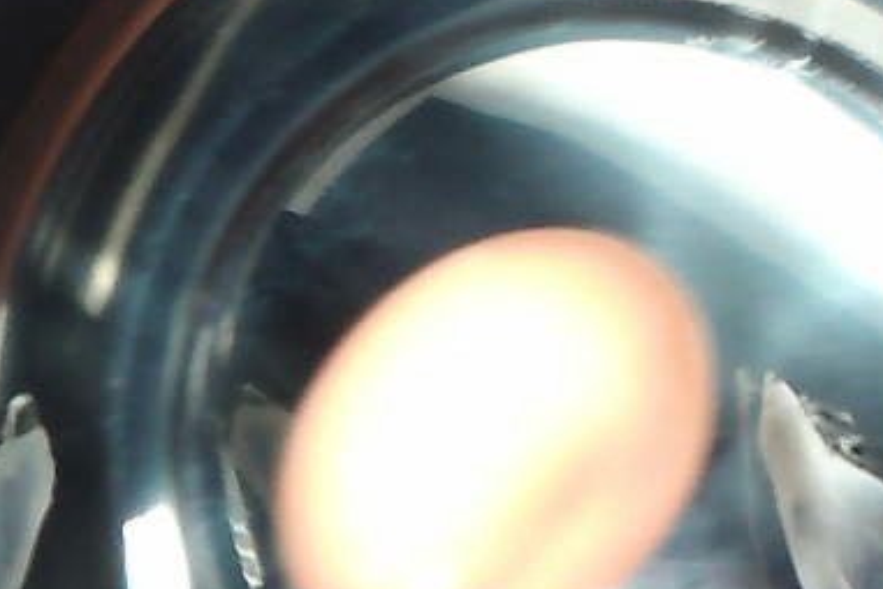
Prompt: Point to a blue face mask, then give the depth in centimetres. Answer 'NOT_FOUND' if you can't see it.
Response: NOT_FOUND

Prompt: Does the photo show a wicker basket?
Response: No

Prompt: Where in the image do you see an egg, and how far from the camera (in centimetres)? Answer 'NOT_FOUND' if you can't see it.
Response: (494, 441), 10.6 centimetres

